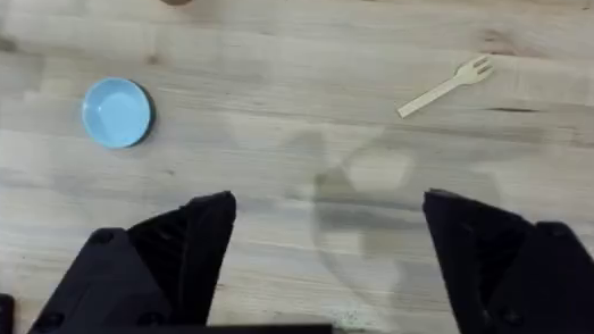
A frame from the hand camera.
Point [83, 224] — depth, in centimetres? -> ~50.7 cm.
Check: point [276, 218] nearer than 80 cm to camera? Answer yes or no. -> Yes.
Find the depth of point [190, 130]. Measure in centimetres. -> ~48.8 cm.
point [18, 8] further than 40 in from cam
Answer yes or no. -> No.
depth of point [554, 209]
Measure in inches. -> ~17.3 in.
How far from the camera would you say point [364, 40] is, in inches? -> ~18.1 in.
